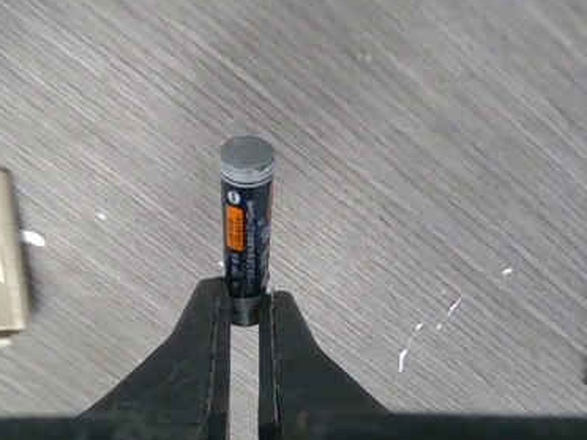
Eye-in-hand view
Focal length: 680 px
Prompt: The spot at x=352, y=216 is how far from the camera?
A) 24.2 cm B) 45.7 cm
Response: A

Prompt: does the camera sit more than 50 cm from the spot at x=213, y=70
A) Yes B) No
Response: B

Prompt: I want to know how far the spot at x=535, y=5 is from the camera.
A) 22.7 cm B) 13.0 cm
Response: A

